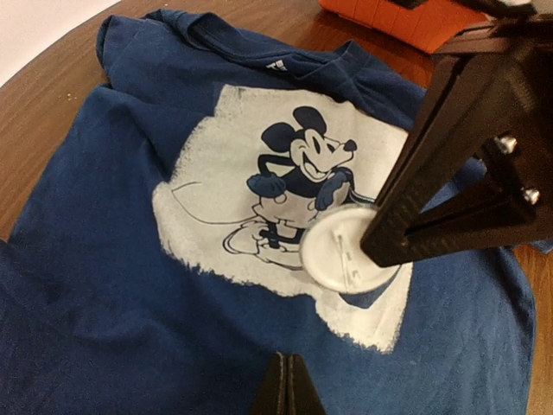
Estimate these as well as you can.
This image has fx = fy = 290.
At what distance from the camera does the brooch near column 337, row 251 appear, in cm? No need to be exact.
Approximately 11 cm.
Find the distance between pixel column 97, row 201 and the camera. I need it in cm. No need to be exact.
Approximately 16 cm.
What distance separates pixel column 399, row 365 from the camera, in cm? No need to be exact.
Somewhere near 14 cm.
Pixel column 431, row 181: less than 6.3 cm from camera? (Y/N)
N
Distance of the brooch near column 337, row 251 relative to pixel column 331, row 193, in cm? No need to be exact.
Somewhere around 7 cm.
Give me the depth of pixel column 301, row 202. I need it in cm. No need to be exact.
18 cm.
